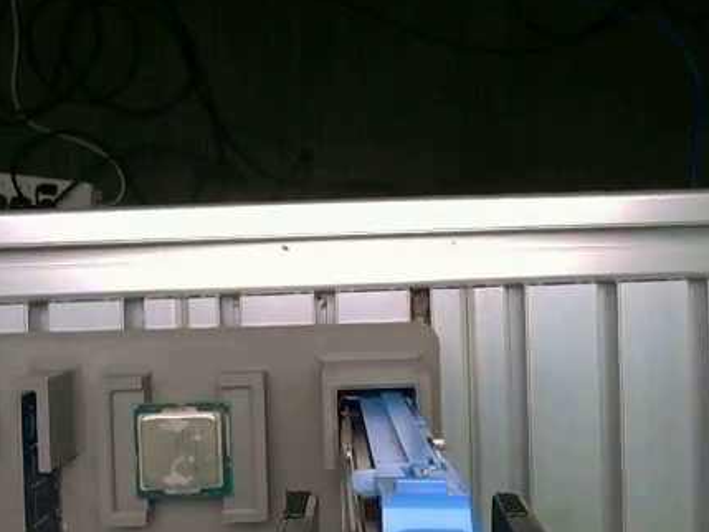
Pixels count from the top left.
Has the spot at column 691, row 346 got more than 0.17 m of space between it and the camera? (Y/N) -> Y
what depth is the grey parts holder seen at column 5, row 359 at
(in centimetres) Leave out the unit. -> 26.6
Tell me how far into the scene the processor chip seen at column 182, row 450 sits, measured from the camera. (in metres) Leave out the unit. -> 0.254
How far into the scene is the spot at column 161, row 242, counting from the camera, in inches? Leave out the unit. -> 10.8
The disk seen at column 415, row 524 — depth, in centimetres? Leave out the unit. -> 12.2
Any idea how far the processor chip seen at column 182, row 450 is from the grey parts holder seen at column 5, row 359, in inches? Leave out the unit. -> 3.3
